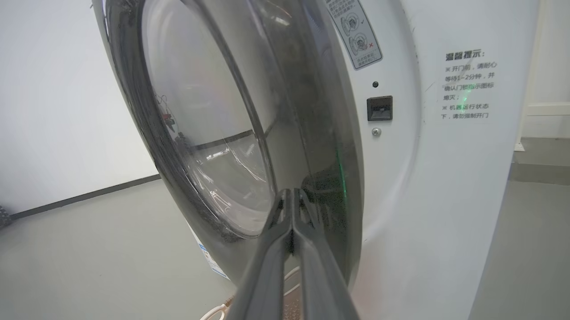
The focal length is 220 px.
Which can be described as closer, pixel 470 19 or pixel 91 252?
pixel 470 19

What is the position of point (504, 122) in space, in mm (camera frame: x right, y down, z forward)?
(154, -40, 146)

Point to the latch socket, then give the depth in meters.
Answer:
(380, 108), 0.207 meters

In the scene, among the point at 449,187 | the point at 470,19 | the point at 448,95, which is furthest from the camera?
the point at 449,187

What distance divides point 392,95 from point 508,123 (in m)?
0.086

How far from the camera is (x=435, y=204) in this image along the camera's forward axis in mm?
202

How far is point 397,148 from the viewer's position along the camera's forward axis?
0.705 feet

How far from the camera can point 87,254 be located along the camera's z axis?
3.164 feet

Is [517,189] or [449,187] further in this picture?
[517,189]

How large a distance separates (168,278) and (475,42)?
895 millimetres

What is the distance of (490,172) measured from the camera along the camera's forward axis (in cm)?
16.5

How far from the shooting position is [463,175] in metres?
0.177

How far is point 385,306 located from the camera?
31.6cm

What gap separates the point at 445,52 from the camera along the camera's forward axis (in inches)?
5.91

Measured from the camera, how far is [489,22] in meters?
0.127

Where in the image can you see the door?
[311,111]

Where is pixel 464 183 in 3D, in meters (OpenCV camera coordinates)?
(0.152, 0.004, 0.180)

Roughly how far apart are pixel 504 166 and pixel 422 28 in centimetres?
12.0

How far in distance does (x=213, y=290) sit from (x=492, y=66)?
2.425 ft
